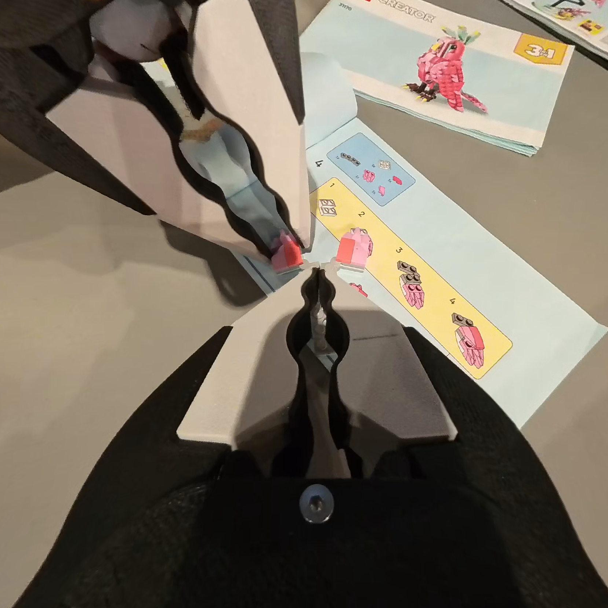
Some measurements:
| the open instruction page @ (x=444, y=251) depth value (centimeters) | 16.7 |
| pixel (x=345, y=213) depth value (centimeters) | 17.9 |
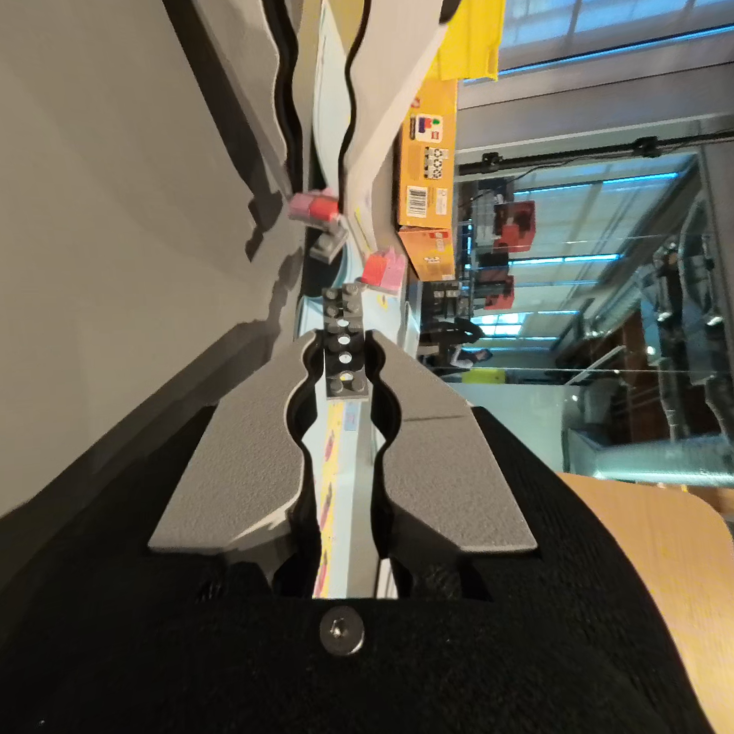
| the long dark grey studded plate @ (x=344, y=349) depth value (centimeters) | 14.5 |
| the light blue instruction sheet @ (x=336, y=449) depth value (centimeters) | 25.3 |
